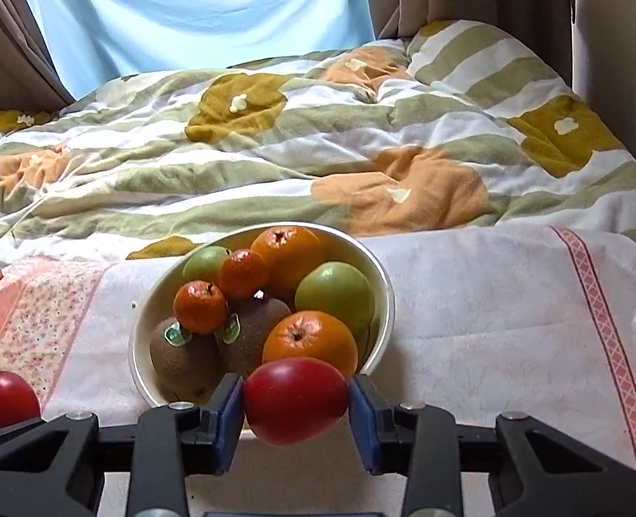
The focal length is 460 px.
Query: What distance separates the spot at pixel (414, 513) from the spot at pixel (361, 157)?
a. 801 millimetres b. 461 millimetres
Result: a
Query: Distance of the spot at pixel (454, 116) relative to the spot at pixel (42, 105)?
a. 1431 millimetres b. 692 millimetres c. 335 millimetres
Result: a
Query: How far away does the spot at pixel (40, 190) sit from the point where this was shot?
a. 980 millimetres b. 104 millimetres c. 464 millimetres d. 220 millimetres
Result: a
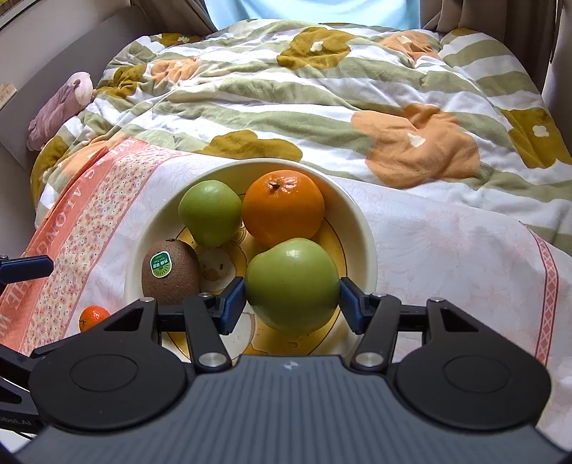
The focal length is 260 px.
Query: What distance separates the spot at pixel (359, 99) from the spot at pixel (388, 129)?
a. 140 millimetres b. 244 millimetres c. 80 millimetres
Result: a
Query: Distance of the spot at pixel (359, 266) relative to the spot at pixel (156, 153)?
a. 813 millimetres b. 223 millimetres c. 343 millimetres d. 528 millimetres
Result: c
Query: How far away does the spot at pixel (359, 99) sit from the point where this was shot?
a. 1165 millimetres b. 583 millimetres
Result: b
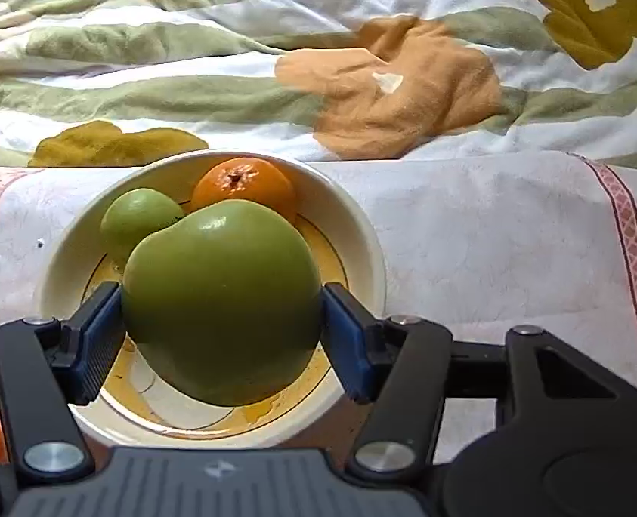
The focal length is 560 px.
Query: What distance separates the spot at pixel (140, 47) from the spot at pixel (628, 214)?
a. 694 millimetres b. 2112 millimetres c. 398 millimetres d. 1211 millimetres
Result: a
Query: Distance of the spot at pixel (418, 223) relative to the spot at pixel (537, 209)?
a. 82 millimetres b. 39 millimetres
Result: a
Query: How far away does the spot at pixel (628, 214) sit from the point where this was shot?
a. 2009 millimetres b. 1104 millimetres c. 606 millimetres d. 333 millimetres
Result: d
